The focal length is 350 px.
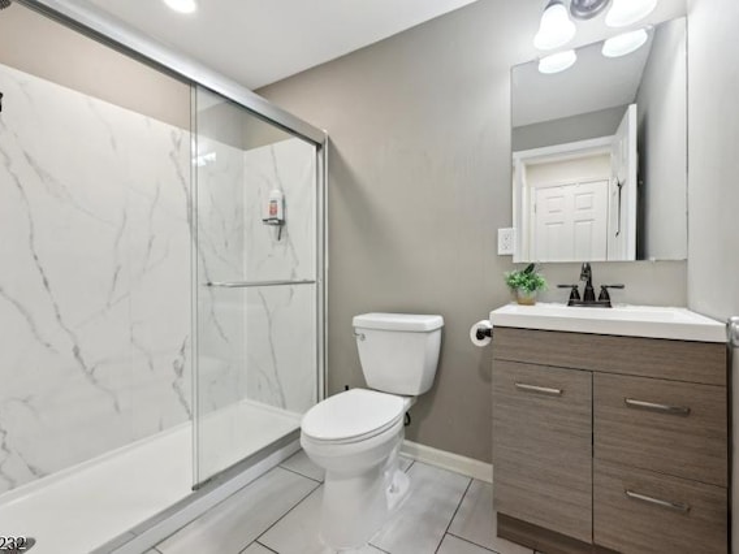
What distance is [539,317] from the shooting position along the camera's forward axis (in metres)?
1.18

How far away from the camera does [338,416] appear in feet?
4.58

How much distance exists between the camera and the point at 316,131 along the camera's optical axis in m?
2.09

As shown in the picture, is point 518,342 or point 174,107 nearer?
point 518,342

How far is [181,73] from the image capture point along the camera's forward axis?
142 centimetres

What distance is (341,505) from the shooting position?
4.36 ft

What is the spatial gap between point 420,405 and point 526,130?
1449mm

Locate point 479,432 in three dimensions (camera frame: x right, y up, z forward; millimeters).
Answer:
(539, -761, 1705)

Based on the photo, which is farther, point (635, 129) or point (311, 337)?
point (311, 337)

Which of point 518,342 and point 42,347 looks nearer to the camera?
point 518,342

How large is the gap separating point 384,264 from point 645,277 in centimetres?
117

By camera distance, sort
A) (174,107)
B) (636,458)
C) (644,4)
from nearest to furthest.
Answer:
1. (636,458)
2. (644,4)
3. (174,107)

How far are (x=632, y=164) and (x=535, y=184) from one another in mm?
367

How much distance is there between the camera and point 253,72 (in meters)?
2.26

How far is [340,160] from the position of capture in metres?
2.11

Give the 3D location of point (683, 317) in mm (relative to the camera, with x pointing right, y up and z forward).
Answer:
(988, -129, 1089)

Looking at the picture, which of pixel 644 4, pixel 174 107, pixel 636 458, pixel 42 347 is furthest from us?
pixel 174 107

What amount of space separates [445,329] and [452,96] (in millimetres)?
1175

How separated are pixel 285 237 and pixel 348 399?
1.07 meters

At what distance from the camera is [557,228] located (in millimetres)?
1556

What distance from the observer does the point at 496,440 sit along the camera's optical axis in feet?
4.14

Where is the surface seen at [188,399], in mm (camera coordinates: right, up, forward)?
(-1161, -788, 2248)

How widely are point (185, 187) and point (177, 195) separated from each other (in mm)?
75
